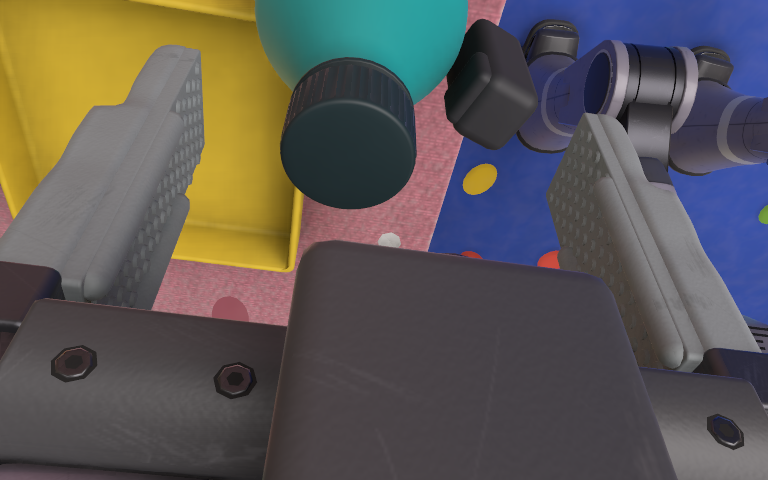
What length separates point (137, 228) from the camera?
0.331 feet

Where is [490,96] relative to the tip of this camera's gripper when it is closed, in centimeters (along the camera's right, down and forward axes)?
(3.4, -1.8, 4.0)

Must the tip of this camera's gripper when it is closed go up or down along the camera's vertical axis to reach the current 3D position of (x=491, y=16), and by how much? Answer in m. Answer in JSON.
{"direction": "up", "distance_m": 0.077}

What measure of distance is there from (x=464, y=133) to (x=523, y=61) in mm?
36

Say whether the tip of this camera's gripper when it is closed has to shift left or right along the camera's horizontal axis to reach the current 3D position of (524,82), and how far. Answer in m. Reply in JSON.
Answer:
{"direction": "right", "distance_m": 0.046}

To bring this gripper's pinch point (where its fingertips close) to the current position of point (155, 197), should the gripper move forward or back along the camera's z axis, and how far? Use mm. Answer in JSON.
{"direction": "back", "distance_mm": 39}

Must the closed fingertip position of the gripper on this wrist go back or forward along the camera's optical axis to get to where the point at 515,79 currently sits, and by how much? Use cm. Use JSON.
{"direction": "forward", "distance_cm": 4.1}

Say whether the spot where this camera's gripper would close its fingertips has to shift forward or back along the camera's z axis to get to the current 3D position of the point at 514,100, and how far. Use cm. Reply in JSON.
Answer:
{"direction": "forward", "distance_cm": 4.0}

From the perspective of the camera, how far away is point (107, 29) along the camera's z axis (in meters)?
0.289

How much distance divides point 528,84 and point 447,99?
2.8cm

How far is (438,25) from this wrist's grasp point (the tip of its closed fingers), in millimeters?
39

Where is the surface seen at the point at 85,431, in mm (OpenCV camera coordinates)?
(-31, 20, 61)

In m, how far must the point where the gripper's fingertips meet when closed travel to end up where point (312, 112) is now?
0.031

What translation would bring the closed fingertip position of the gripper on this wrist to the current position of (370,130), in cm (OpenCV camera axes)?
(-0.4, 0.5, -2.2)

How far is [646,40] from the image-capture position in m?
1.108

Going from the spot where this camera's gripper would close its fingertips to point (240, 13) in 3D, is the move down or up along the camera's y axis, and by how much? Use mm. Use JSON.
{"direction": "up", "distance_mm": 67}

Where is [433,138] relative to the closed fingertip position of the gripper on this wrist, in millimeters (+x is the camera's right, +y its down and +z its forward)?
(26, -27, 176)

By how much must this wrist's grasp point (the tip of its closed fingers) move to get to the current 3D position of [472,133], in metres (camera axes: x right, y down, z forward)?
(0.029, -0.007, 0.049)

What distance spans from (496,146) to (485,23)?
0.160ft

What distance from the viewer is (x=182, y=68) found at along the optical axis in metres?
0.133
